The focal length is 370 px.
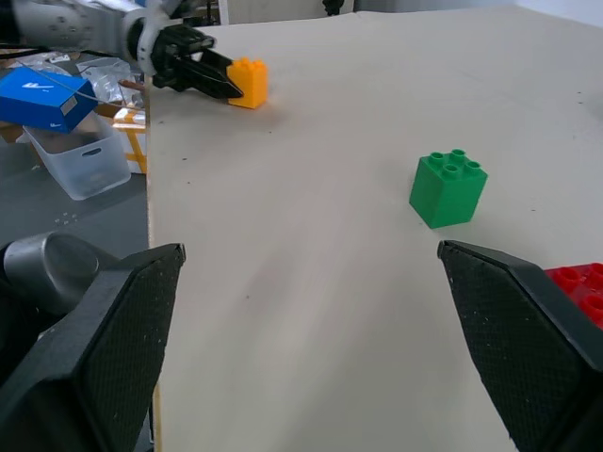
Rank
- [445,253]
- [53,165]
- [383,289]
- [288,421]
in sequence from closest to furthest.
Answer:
[445,253], [288,421], [383,289], [53,165]

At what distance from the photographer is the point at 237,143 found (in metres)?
0.33

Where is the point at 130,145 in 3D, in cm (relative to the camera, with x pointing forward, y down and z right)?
(132.4, -28.0, -59.1)

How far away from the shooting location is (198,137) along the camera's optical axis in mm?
342

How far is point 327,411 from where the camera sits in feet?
0.51

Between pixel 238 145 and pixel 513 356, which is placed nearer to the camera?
pixel 513 356

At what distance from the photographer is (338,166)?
30.5cm

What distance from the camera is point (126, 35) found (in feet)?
1.24

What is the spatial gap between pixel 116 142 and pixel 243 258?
1.25m

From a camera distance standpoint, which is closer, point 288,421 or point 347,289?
point 288,421

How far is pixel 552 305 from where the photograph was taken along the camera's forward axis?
2.57 inches

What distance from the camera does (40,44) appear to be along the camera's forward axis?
363 mm

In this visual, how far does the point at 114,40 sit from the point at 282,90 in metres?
0.18

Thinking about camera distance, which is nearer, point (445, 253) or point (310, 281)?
point (445, 253)

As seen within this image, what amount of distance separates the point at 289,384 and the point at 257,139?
0.23m

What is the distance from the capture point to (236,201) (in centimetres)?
26.8

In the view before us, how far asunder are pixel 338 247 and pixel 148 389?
0.550 feet

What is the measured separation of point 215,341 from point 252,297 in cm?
3.2

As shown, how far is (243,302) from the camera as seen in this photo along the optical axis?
0.20 m

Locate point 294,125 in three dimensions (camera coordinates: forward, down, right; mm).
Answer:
(360, -95, -2)

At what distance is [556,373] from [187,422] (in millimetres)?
138

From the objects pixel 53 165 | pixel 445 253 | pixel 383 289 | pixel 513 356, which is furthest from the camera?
pixel 53 165

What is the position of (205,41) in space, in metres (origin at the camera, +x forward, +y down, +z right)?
(0.384, -0.189, -0.094)
